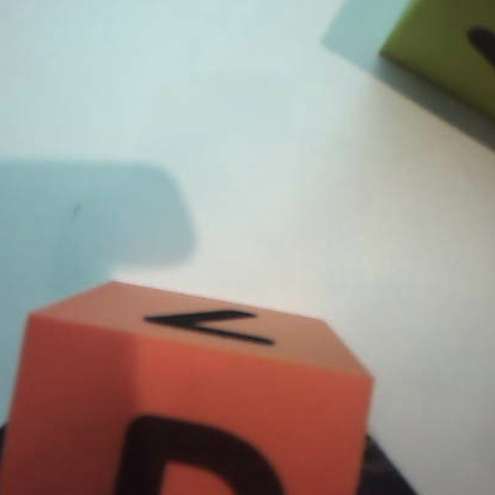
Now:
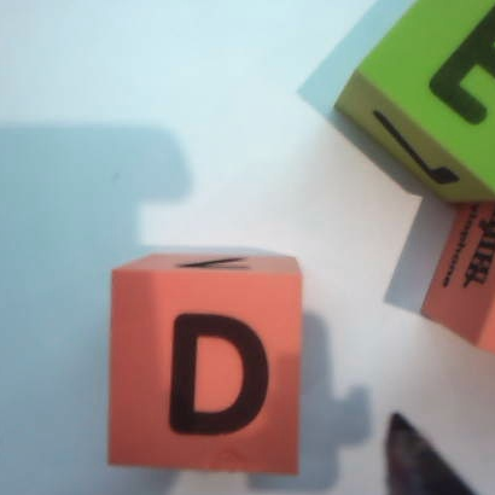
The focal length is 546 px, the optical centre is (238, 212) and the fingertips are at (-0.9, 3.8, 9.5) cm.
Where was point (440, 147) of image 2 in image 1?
out of view
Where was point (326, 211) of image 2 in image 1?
[395, 208]
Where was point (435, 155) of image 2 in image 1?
out of view
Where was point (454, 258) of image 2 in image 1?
out of view
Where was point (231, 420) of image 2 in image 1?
out of view
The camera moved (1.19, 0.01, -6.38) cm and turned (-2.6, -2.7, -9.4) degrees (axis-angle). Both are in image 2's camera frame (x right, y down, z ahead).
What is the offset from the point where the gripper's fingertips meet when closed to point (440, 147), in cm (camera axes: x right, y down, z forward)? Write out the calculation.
Same point in image 1: out of view, so can't triangulate
Depth by eye ≈ 14.2 cm
Right of the camera = (x - centre x) * depth / focal length = (440 - 238) * 14.2 / 546 = 5.3 cm
Down from the camera = (y - centre y) * depth / focal length = (147 - 212) * 14.2 / 546 = -1.7 cm
From the fingertips = (right, down, depth) - fingertips = (5.3, -1.7, 14.2) - (-0.9, 3.8, 9.5) = (6.2, -5.5, 4.7) cm
Between the fingers? no
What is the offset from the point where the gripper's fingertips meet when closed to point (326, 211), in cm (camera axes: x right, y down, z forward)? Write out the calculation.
Same point in image 1: (395, 208)
Lens distortion: small
Corrected for the turn = (395, 208) rotated by (2.6, 2.7, 9.4) degrees = (424, 211)
Parallax in x = 424 - 326 = 98 px
Pixels from centre = 424 - 238 = 186 px
Depth = (focal length * move right - pixels from centre * move ahead) / parallax = (546 * 1.19 - 186 * (-6.38)) / 98 = (649.74 - (-1186.68)) / 98 = 1836.42 / 98 = 18.7 cm
Right of the camera = (x - centre x) * depth / focal length = (326 - 238) * 18.7 / 546 = 3.0 cm
Down from the camera = (y - centre y) * depth / focal length = (211 - 212) * 18.7 / 546 = 0.0 cm
From the fingertips = (right, down, depth) - fingertips = (3.0, 0.0, 18.7) - (-0.9, 3.8, 9.5) = (3.9, -3.8, 9.2) cm
Between the fingers? no
